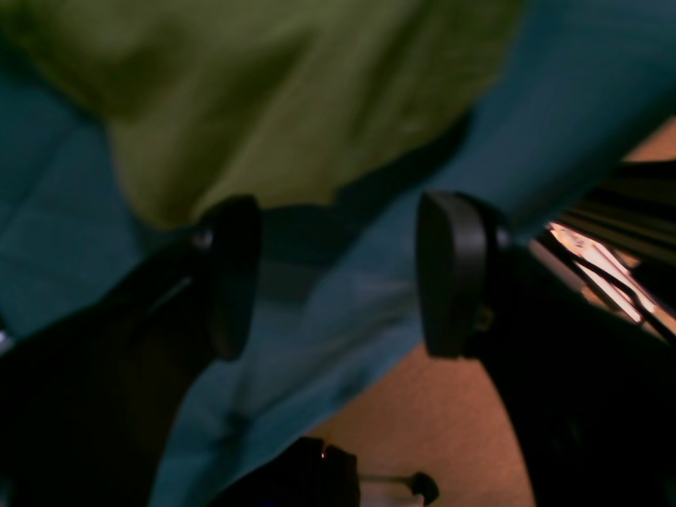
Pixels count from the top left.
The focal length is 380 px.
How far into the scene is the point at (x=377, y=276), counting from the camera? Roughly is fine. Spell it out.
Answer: one hundred seventy-six millimetres
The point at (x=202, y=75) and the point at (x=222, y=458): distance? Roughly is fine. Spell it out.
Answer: two hundred one millimetres
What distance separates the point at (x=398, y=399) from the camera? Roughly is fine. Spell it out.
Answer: one thousand thirty-seven millimetres
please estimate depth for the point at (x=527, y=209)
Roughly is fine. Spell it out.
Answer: one hundred fifty-six millimetres
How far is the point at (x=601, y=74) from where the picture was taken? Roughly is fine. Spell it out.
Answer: one hundred thirty-five millimetres
